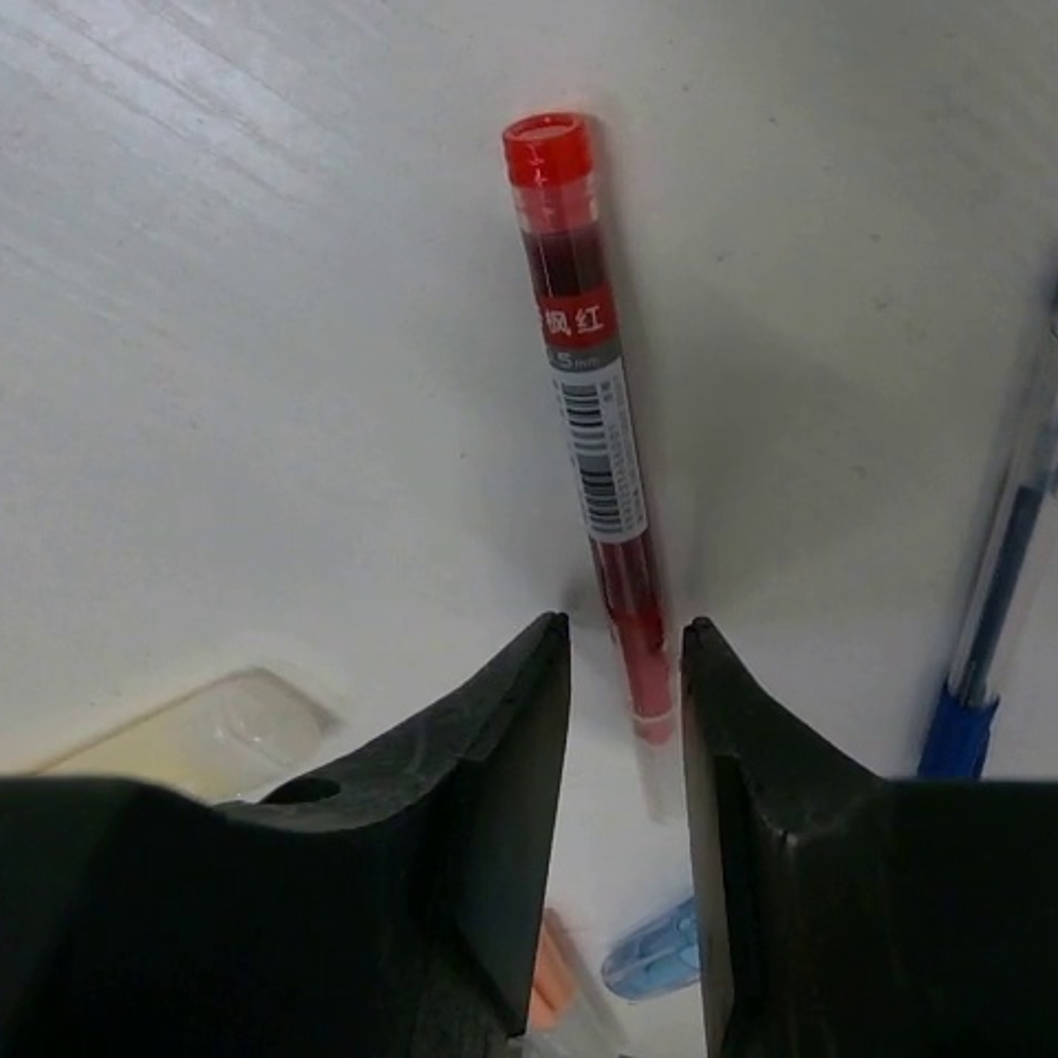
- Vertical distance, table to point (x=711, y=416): 0.0 centimetres
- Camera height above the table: 10.1 centimetres
